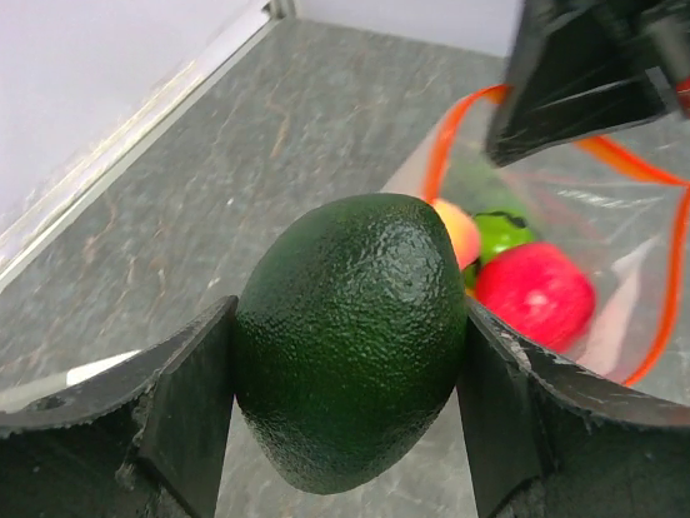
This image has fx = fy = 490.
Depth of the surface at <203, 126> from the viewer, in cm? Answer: 64.2 centimeters
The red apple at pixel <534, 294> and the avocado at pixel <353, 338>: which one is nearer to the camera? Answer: The avocado
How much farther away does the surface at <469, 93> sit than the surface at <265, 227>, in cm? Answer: 9.2 centimeters
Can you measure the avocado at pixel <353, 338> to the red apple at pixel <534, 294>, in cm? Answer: 24.2 centimeters
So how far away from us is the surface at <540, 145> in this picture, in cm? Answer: 22.9 centimeters
